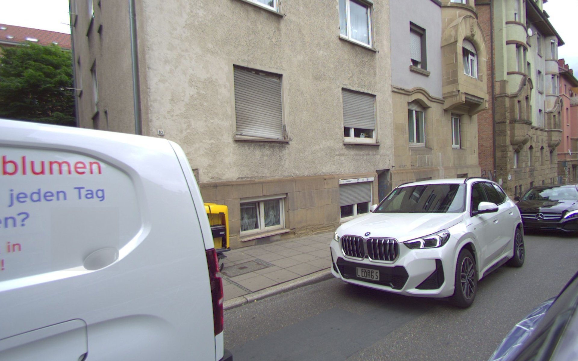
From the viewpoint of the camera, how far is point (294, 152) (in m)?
8.07

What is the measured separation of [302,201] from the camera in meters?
8.08

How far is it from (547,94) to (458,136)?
760 inches

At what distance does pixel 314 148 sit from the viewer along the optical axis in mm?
8528

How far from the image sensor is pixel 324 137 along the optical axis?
8774 millimetres

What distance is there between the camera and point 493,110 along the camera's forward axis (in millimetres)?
20423

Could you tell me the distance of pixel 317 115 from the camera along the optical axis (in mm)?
8615

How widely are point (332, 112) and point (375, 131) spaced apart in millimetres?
2431

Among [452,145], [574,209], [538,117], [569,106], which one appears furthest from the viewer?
[569,106]

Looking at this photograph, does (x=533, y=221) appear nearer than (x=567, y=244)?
No

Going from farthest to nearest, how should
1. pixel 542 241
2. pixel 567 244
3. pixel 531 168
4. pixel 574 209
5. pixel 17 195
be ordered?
pixel 531 168 > pixel 574 209 > pixel 542 241 > pixel 567 244 > pixel 17 195

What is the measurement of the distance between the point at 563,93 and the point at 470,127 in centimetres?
2931

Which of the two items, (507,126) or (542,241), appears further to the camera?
(507,126)

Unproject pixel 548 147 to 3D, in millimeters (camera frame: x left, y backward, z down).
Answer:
(-24167, -27381, -2573)

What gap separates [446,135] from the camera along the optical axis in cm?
1405

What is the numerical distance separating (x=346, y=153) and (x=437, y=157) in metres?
6.31

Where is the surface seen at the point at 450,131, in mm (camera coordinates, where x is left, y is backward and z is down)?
(-7928, -14310, -2081)

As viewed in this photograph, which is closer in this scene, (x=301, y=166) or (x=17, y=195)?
(x=17, y=195)

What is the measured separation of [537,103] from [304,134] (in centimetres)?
2702

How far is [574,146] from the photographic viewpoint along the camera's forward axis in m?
36.6

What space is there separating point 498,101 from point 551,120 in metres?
13.1

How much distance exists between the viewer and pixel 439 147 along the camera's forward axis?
13.5 meters

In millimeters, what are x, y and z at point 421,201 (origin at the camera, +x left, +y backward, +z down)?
(-2737, -6019, 467)
